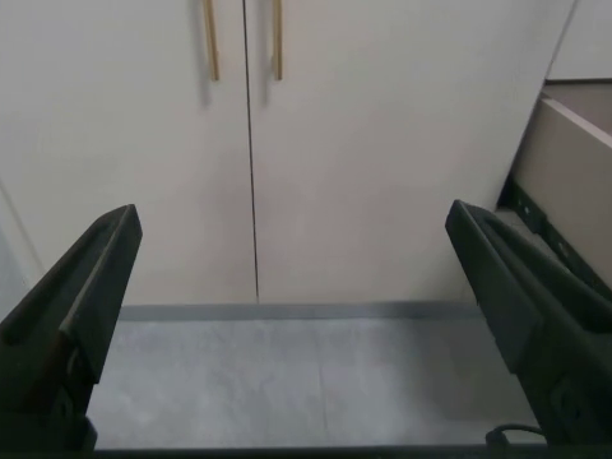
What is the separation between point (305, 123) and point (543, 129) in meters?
0.340

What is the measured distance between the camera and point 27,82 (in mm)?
517

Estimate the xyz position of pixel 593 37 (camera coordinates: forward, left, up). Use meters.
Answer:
(0.565, -0.367, 0.246)

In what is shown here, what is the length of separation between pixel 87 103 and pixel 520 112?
0.612 m

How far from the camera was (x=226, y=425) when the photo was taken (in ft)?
2.408

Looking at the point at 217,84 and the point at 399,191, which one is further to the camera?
the point at 399,191

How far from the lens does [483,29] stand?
0.543m

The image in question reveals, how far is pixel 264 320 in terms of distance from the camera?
936 millimetres

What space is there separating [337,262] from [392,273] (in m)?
0.112

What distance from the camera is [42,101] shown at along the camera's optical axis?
53.5 cm

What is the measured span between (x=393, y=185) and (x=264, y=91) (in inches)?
10.07

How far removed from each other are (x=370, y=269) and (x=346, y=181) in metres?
0.208

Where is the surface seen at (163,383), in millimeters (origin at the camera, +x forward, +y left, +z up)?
(792, 284, -306)

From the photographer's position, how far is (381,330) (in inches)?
36.54

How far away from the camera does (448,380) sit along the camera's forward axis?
837 mm

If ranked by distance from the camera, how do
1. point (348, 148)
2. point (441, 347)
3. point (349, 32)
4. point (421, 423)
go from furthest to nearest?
point (441, 347) > point (421, 423) > point (348, 148) > point (349, 32)

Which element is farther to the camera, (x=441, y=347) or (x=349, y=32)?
(x=441, y=347)

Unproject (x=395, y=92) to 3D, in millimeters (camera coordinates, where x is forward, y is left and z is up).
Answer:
(583, -121, 188)

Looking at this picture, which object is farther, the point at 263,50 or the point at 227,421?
the point at 227,421

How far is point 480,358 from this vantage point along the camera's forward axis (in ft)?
2.893

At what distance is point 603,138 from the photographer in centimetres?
52.3

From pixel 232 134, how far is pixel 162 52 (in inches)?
5.62

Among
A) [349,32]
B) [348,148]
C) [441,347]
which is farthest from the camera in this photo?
[441,347]
